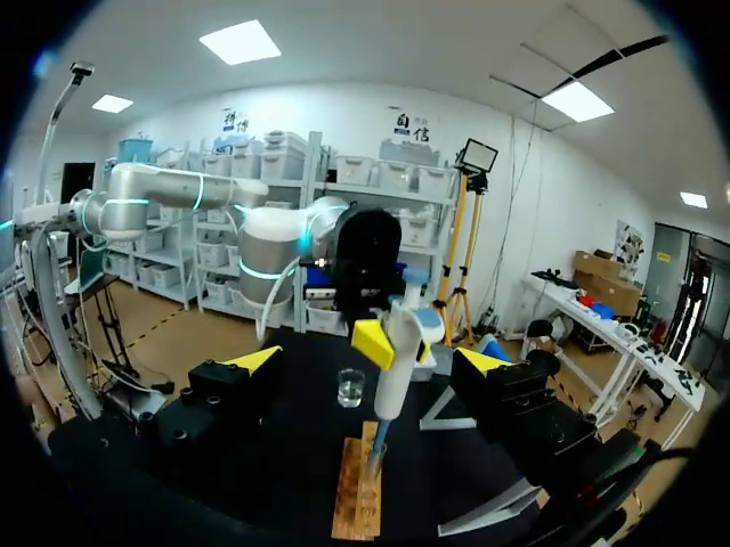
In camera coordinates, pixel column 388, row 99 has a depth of 2.07 m.
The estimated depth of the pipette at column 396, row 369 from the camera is 0.17 m.
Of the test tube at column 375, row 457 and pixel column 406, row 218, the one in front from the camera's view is the test tube at column 375, row 457.
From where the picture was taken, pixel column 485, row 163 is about 1.53 m away.
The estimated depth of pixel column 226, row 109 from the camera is 2.06 m.
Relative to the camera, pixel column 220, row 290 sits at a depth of 2.07 m.
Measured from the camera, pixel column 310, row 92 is 2.05 m away.
